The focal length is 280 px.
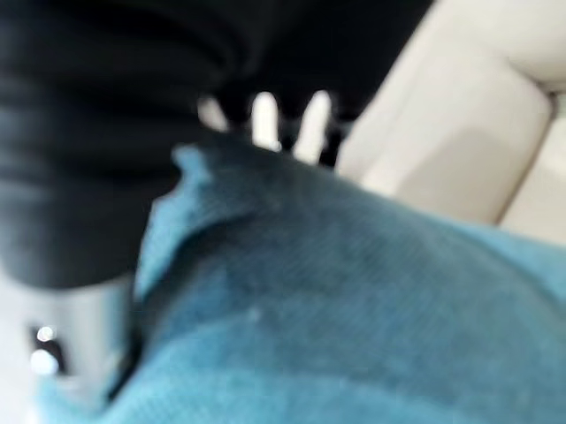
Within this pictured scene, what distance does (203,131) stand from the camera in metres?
0.07

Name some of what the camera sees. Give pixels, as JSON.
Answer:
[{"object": "fabric", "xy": [355, 309]}]

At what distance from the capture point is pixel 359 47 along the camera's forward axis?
7.2 cm

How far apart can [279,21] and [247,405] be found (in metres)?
0.09

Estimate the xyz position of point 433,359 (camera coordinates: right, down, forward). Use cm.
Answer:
(4.5, 3.7, 7.7)

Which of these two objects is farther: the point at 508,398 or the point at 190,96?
the point at 508,398

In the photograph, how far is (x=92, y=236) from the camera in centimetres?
5.7

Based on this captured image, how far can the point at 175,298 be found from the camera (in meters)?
0.08

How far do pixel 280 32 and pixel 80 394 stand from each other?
106 millimetres

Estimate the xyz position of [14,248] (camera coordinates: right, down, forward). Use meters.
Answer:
(-0.051, 0.005, 0.055)

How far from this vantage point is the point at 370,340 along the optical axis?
7.7cm

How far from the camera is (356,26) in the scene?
6.7 cm

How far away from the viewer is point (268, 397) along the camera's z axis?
6.7 cm

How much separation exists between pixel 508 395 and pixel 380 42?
0.10 meters

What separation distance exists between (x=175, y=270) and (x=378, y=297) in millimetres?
60

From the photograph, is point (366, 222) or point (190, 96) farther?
point (366, 222)

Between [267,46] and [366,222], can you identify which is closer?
[267,46]

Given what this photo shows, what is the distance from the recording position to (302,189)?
0.09 metres
